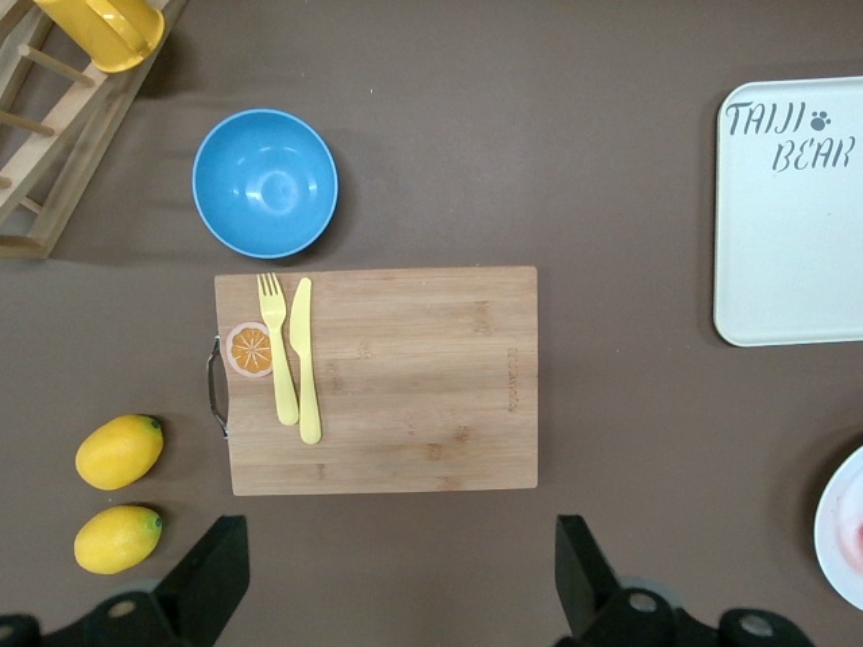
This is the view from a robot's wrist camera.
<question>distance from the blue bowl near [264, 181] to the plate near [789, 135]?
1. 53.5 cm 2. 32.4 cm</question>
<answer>1.</answer>
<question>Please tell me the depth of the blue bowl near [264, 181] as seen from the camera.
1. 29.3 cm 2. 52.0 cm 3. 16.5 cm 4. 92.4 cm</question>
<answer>2.</answer>
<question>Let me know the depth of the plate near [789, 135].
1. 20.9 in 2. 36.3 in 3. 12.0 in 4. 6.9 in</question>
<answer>1.</answer>
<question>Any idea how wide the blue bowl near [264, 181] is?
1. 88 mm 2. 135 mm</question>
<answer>2.</answer>
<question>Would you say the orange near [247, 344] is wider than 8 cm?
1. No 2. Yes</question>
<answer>1.</answer>
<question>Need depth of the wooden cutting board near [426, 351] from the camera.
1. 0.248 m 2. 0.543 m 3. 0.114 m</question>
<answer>2.</answer>
